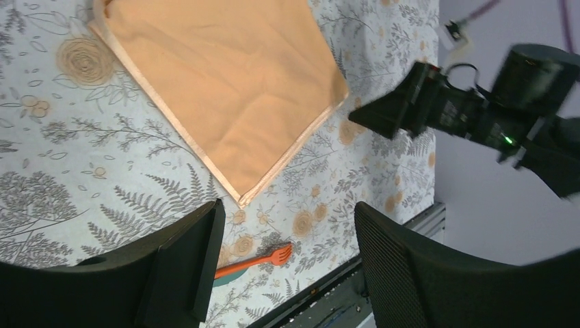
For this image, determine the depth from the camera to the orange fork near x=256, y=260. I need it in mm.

384 mm

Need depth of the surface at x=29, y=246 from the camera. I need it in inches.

9.1 in

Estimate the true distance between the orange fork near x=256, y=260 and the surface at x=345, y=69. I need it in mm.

324 mm

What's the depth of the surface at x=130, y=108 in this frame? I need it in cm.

27.1 cm

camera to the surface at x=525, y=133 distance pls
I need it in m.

0.337 m

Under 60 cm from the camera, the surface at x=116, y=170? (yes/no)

yes

